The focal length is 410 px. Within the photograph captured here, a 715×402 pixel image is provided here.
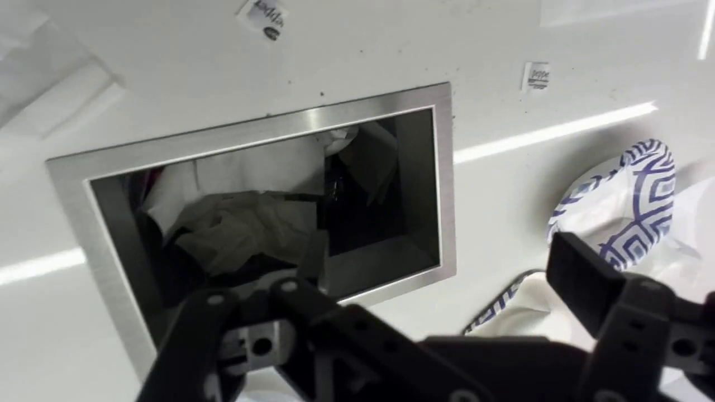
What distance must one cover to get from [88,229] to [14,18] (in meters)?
0.13

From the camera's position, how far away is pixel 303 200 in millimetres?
527

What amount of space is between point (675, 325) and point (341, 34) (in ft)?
0.84

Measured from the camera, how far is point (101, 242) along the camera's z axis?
27.5 cm

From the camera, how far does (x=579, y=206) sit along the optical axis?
0.40 m

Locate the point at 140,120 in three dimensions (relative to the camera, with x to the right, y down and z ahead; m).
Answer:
(-0.141, -0.053, 0.263)

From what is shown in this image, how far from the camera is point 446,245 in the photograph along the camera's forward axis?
0.39 m

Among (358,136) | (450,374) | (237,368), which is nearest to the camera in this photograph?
(450,374)

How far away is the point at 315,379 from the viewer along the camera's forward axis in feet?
0.33

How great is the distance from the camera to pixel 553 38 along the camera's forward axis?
1.169 feet

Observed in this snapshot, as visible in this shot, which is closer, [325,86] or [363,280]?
[325,86]

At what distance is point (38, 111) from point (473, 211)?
33.6 centimetres

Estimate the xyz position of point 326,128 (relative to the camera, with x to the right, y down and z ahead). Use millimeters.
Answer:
(-26, -56, 309)

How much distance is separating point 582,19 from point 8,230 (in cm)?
46.4

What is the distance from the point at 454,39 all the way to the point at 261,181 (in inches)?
10.58

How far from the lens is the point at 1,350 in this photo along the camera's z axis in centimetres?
27.9

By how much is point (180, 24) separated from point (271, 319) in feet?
0.72

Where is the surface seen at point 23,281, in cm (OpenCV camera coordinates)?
(-22.1, 5.2, 26.9)

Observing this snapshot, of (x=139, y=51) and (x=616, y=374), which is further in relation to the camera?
(x=139, y=51)

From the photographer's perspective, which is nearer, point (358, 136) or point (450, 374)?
point (450, 374)

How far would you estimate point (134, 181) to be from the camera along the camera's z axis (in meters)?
0.43

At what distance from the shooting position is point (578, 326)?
1.511ft

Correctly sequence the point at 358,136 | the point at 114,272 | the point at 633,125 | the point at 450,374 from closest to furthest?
the point at 450,374
the point at 114,272
the point at 633,125
the point at 358,136
